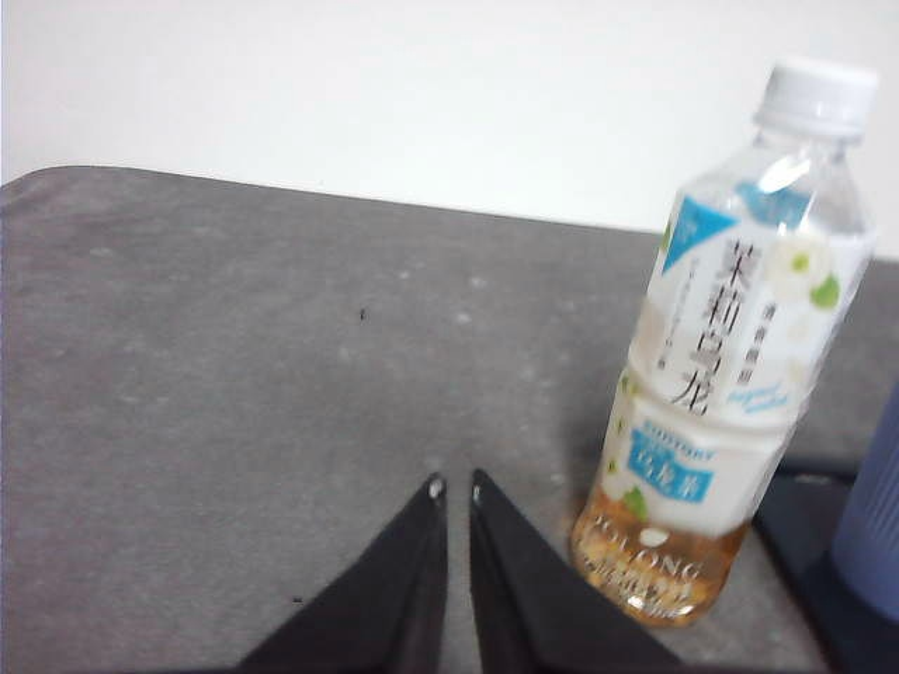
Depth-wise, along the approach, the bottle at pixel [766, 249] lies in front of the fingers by 84 mm.
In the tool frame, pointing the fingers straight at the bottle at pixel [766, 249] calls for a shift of 91 mm right and 29 mm up.
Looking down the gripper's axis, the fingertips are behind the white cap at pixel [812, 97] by 98 mm.
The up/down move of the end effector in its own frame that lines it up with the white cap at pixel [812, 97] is 71 mm up.
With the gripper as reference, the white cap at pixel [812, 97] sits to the right.
